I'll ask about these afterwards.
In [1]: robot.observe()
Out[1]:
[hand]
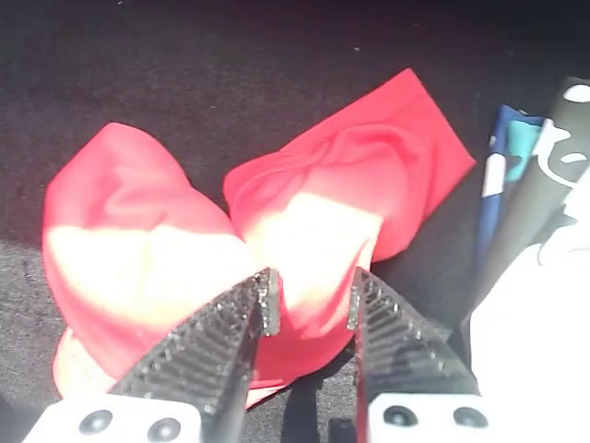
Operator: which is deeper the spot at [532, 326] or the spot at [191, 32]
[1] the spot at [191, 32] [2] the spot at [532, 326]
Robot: [1]
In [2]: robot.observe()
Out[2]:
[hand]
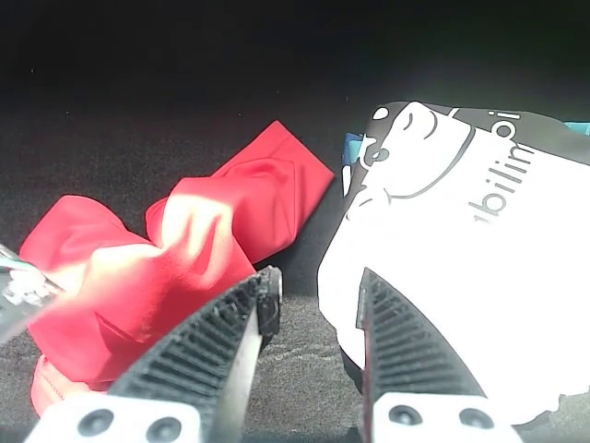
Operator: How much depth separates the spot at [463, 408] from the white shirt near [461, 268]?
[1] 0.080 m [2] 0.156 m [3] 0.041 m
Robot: [2]
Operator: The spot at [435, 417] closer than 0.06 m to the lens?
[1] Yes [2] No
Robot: [2]
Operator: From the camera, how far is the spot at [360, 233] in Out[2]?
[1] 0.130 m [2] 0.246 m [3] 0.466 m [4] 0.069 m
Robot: [2]
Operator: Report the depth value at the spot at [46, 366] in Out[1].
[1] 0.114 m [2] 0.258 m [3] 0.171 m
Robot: [2]
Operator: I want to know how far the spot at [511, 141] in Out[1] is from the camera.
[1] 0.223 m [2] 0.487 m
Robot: [1]
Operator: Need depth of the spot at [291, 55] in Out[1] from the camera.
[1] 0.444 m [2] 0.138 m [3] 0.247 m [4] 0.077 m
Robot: [3]
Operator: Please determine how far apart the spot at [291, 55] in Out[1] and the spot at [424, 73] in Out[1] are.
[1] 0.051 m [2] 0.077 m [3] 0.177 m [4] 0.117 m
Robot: [2]
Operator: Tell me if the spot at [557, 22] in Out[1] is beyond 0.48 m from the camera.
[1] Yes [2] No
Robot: [2]
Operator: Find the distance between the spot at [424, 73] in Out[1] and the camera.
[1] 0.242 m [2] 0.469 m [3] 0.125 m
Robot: [1]
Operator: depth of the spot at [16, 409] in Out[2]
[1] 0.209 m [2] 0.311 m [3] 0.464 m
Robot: [2]
